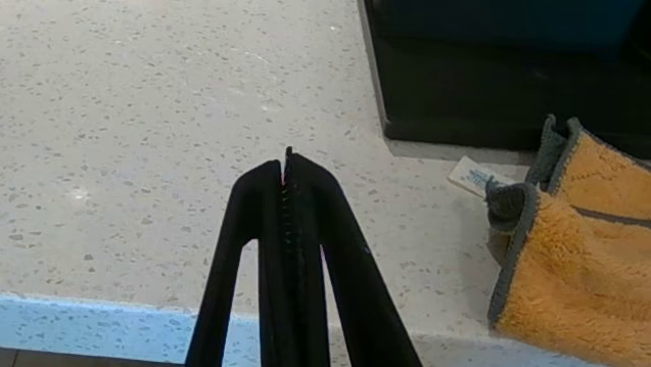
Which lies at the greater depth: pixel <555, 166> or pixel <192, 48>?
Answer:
Pixel <192, 48>.
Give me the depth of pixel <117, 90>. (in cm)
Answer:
Approx. 36.0 cm.
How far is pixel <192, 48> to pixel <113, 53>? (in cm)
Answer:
Approx. 4.8 cm.
